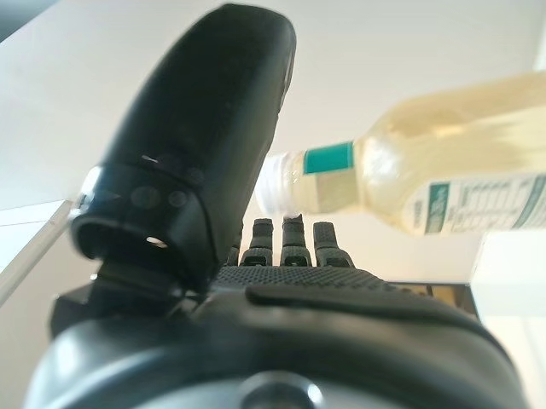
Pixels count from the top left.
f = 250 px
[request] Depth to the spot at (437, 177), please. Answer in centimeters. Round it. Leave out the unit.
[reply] 9
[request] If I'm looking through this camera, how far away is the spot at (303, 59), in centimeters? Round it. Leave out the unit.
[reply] 26
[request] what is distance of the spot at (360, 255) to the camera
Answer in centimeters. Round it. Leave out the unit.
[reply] 49
